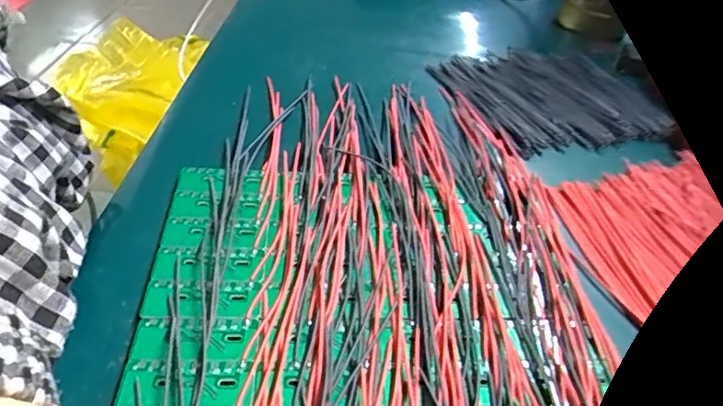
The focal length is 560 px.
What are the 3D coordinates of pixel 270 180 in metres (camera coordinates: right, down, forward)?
(-0.049, -0.012, 0.299)

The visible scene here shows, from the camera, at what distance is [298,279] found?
24.9 centimetres

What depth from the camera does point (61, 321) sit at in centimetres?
17.7

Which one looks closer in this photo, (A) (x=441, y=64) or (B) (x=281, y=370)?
(B) (x=281, y=370)

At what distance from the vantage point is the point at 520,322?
0.24 m

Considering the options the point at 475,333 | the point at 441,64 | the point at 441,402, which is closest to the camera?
the point at 441,402

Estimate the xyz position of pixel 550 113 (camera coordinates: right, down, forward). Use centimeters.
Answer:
(12.6, -6.0, 37.2)

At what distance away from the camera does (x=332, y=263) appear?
257mm

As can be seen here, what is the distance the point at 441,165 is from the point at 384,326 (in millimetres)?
119

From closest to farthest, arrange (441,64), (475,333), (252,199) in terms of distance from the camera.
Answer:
(475,333) < (252,199) < (441,64)

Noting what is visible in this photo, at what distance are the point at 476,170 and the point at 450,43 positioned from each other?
18.0 centimetres

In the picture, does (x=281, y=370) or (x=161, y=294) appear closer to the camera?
(x=281, y=370)

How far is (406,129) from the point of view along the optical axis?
344 millimetres

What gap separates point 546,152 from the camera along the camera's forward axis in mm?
346

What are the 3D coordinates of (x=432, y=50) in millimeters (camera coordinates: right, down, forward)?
(57, -123, 450)

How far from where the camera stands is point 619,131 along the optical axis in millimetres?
357

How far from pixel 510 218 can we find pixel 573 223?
0.03 m

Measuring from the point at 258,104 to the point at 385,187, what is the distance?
12.6 centimetres

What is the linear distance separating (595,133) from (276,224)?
0.705 feet

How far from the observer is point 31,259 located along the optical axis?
0.17 metres

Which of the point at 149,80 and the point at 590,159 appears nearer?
the point at 590,159

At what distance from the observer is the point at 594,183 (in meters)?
0.31

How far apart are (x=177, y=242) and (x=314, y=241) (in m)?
0.06
